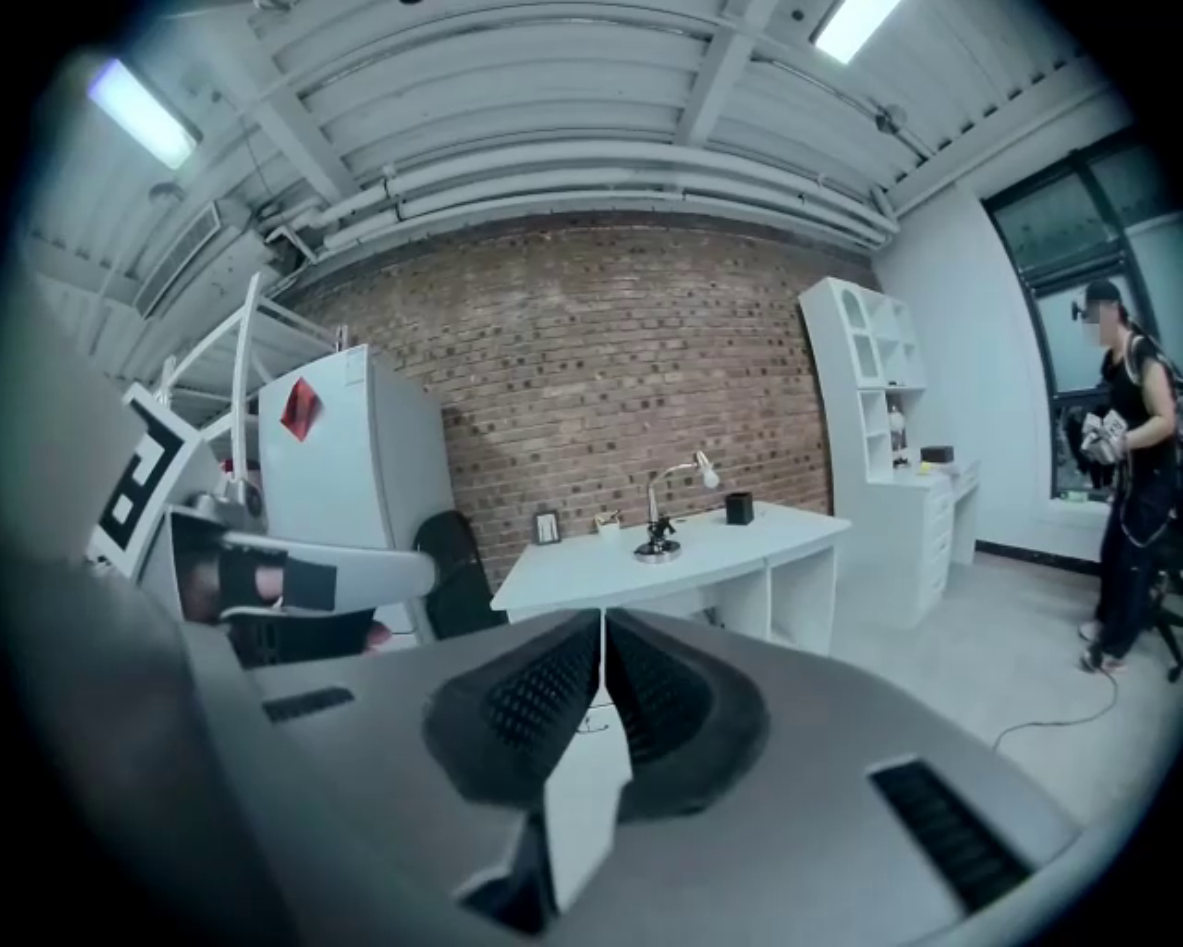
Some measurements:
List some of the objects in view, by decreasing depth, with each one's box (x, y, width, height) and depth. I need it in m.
- small photo frame: [532, 510, 30, 36], 1.266 m
- dark box: [725, 492, 29, 33], 1.030 m
- black chair: [414, 510, 94, 130], 0.907 m
- silver desk lamp: [634, 451, 87, 113], 0.872 m

